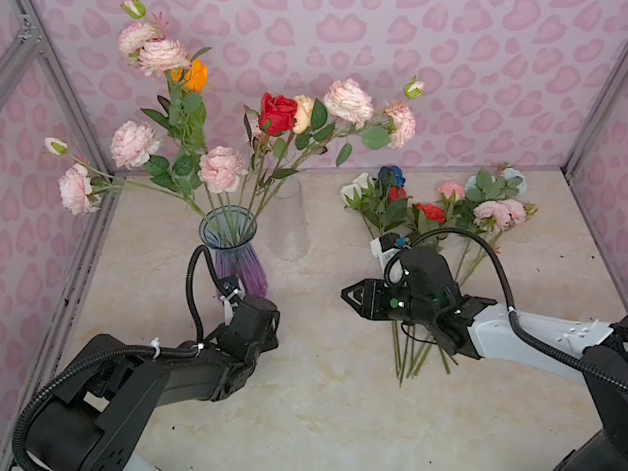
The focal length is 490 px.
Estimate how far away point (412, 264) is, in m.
0.712
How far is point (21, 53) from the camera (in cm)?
88.7
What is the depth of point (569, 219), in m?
1.154
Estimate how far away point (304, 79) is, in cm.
107.5
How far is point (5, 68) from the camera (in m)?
0.857
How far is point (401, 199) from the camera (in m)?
1.135
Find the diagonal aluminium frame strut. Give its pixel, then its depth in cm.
(21, 55), 88.5 cm
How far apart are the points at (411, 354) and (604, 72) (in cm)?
74.5
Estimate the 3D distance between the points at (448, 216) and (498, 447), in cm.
47.7
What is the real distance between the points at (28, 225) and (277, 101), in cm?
61.5
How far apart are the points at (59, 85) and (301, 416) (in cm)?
83.5
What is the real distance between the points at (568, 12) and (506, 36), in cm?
11.7
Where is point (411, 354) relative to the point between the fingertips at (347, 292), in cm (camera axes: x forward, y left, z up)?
2.7, -12.3, -12.0
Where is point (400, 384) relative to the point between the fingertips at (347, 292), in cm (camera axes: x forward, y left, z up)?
-0.3, -9.7, -16.6
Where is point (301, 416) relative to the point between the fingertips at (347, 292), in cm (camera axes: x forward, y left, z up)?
-4.0, 8.2, -21.0
